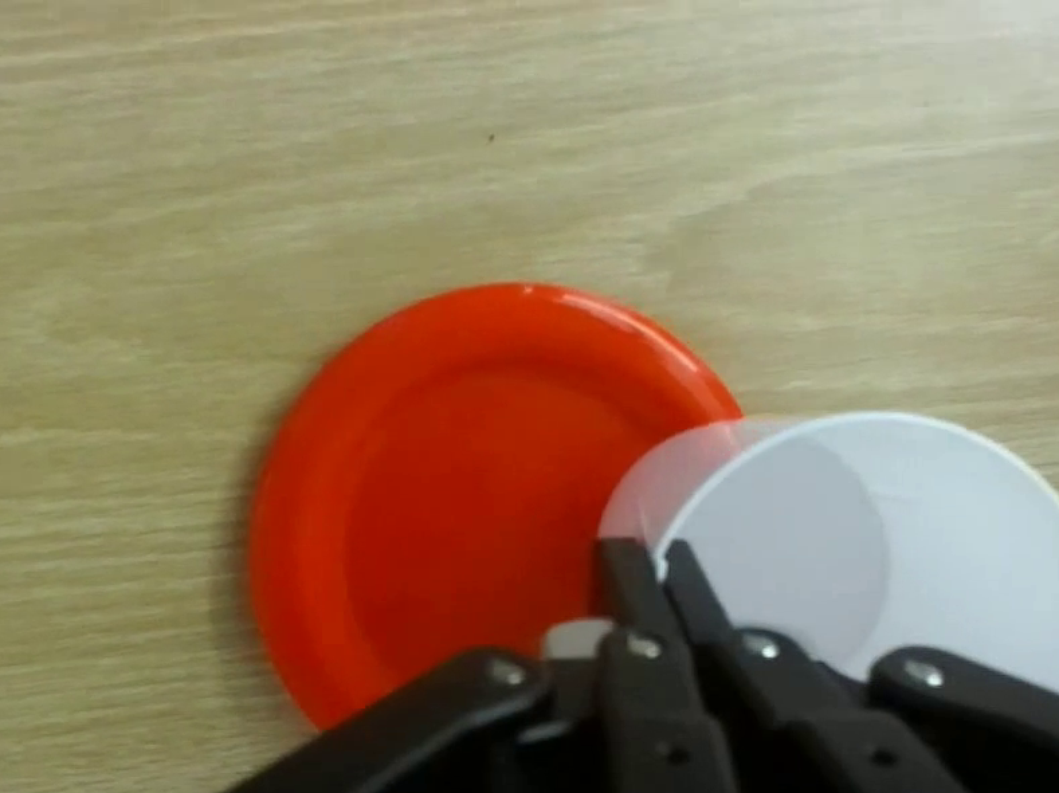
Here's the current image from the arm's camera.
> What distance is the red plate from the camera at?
Approx. 10.1 in.
